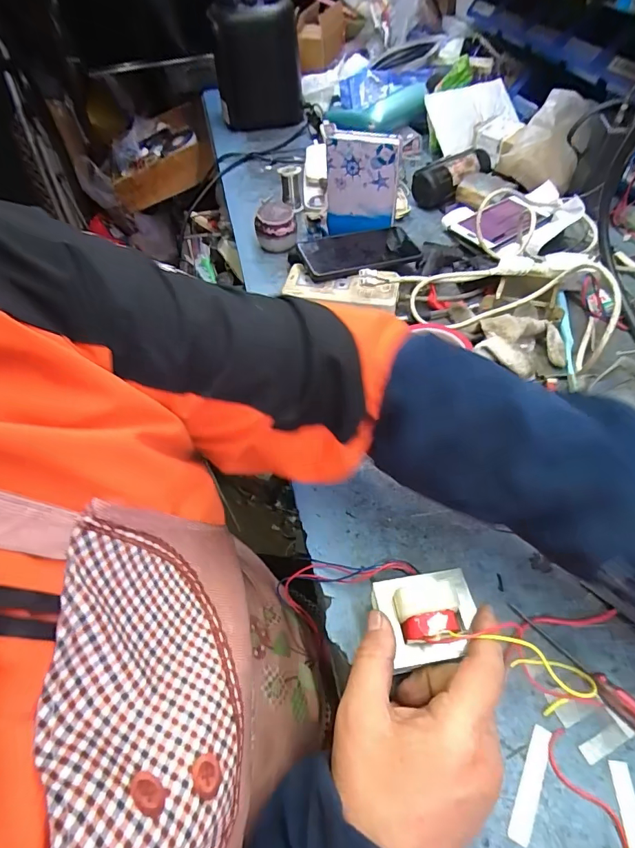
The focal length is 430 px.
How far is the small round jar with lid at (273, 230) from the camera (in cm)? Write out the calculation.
Edges: (275, 200), (275, 253)
True span ≈ 8.3 cm
Apparent span = 253 - 200 = 53 px
Depth = focal length * true span / apparent span = 430 * 8.3 / 53 = 67.3 cm
